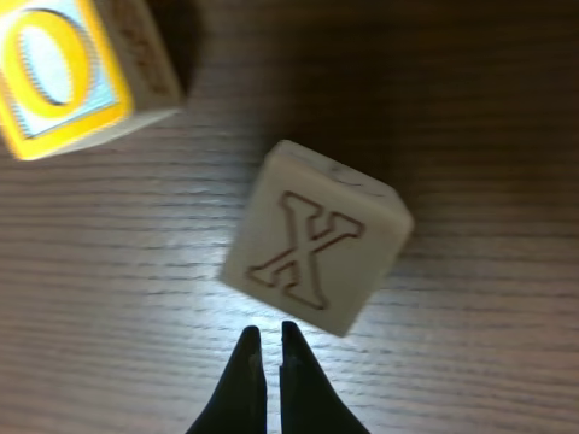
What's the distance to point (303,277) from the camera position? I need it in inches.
Estimated at 3.2 inches.
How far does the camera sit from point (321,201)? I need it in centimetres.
7.7 centimetres, roughly.
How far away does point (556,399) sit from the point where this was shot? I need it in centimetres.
Close to 11.7 centimetres.
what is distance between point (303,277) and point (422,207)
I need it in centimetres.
About 4.2 centimetres.
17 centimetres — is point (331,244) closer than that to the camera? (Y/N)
Y
